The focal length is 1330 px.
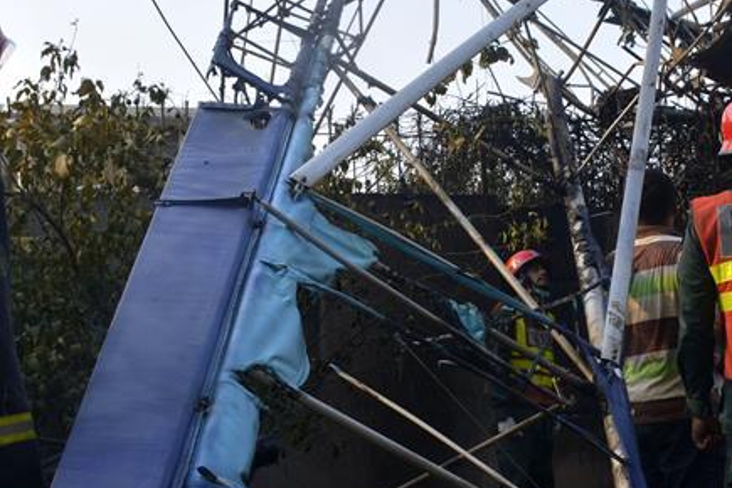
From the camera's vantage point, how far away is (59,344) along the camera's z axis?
19.5 ft

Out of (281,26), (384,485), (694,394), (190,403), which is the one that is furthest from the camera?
(384,485)

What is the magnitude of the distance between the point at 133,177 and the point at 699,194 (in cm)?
353

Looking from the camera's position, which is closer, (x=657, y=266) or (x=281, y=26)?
(x=281, y=26)

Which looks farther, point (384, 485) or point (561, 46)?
point (384, 485)

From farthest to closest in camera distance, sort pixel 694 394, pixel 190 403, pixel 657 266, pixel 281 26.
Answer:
pixel 657 266, pixel 694 394, pixel 281 26, pixel 190 403

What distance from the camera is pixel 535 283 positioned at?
7.58 meters

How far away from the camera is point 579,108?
6300 mm

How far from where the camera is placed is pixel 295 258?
10.5ft

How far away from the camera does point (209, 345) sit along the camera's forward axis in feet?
9.40

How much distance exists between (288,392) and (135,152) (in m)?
3.46

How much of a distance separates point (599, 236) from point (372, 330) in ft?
5.24

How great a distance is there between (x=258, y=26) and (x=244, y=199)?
2.66ft

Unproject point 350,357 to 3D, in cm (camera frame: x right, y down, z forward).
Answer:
(-8, 63, 743)

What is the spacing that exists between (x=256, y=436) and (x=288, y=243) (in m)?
0.54

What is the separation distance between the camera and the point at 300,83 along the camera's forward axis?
11.9 ft

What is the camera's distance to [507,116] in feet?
26.0

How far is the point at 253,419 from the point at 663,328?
10.4 feet

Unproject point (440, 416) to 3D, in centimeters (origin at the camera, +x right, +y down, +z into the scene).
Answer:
(44, 102, 788)

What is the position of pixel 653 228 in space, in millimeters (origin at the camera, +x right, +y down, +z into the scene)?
(1284, -76, 5894)

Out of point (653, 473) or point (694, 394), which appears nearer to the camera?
point (694, 394)

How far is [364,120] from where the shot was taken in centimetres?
362

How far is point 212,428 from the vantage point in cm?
272
